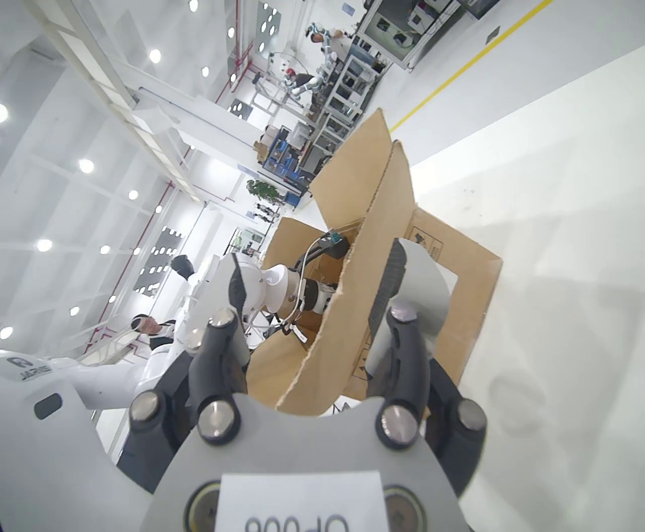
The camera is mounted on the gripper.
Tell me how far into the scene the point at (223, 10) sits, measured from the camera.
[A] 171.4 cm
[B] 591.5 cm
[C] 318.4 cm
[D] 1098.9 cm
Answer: [B]
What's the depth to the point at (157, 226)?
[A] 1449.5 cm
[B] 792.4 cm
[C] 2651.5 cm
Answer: [B]
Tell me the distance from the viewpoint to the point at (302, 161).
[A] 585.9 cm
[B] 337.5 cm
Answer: [A]
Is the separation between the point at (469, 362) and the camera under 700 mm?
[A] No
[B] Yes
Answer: [B]
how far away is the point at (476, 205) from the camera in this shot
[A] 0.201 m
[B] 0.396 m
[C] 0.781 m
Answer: [B]
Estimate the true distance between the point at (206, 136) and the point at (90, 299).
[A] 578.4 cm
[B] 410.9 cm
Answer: [A]
